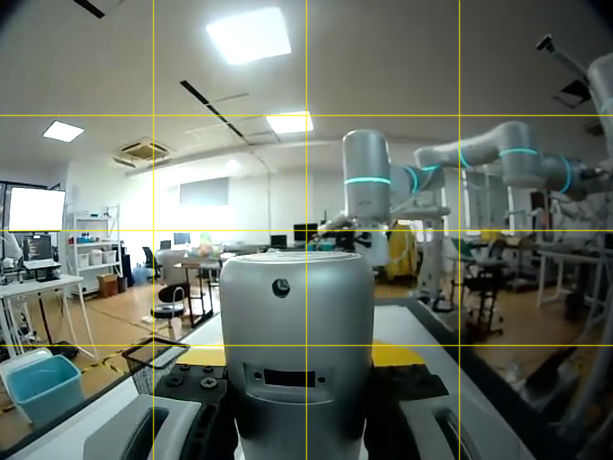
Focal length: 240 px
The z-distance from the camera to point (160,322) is 8 feet.
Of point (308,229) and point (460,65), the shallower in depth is point (460,65).
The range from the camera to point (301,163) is 16 feet.
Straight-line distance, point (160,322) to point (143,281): 9 feet.
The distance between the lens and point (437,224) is 7 feet.
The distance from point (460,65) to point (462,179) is 11 feet.
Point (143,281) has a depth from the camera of 14 feet.
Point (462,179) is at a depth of 14 feet.
